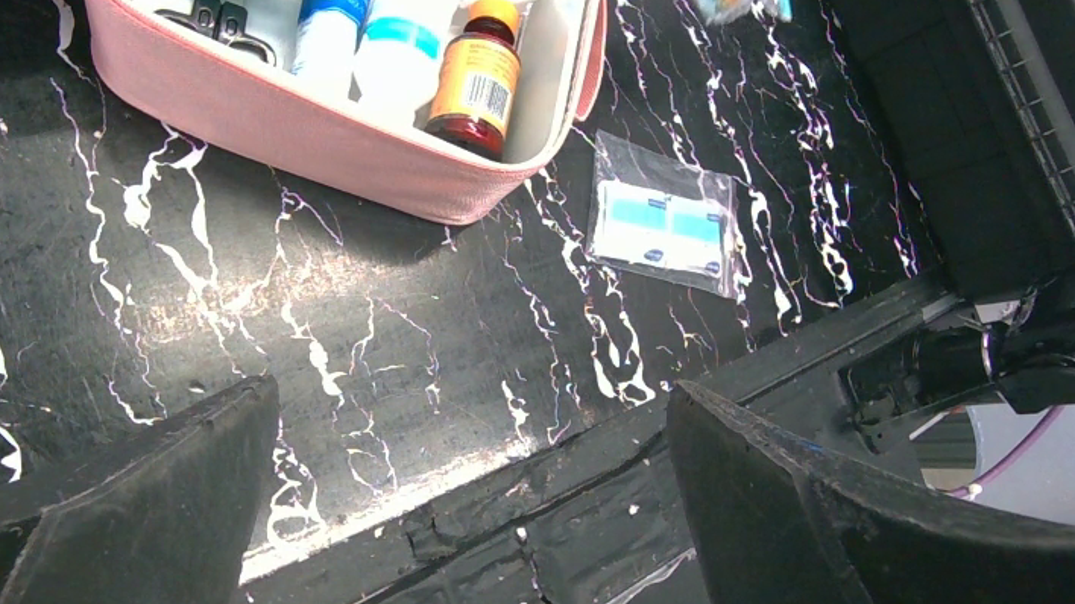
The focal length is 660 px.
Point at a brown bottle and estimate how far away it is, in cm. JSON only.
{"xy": [480, 58], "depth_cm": 35.0}
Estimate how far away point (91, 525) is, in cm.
7.8
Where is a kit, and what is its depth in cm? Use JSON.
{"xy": [301, 129], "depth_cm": 29.7}
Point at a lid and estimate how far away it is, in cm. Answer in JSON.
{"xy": [494, 8], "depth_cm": 37.2}
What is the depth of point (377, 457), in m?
0.336
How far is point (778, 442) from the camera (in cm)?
10.2
